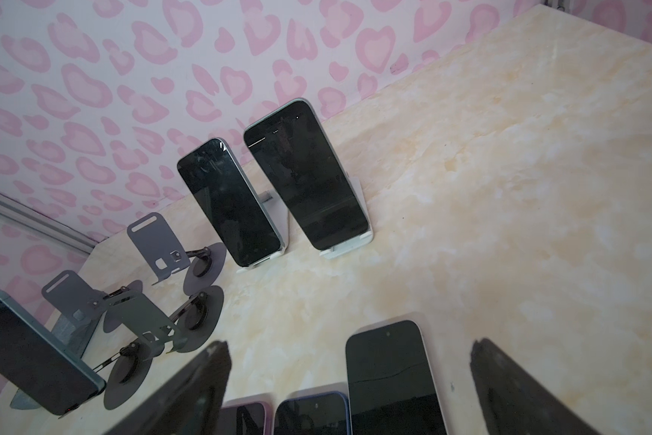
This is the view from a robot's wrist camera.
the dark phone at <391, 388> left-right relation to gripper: Right
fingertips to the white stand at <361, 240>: 19.4 centimeters
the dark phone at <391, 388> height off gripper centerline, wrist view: Down by 11.5 centimeters
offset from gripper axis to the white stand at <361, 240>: Right by 1.4 centimeters, down by 6.8 centimeters
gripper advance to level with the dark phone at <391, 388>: 5.6 centimeters
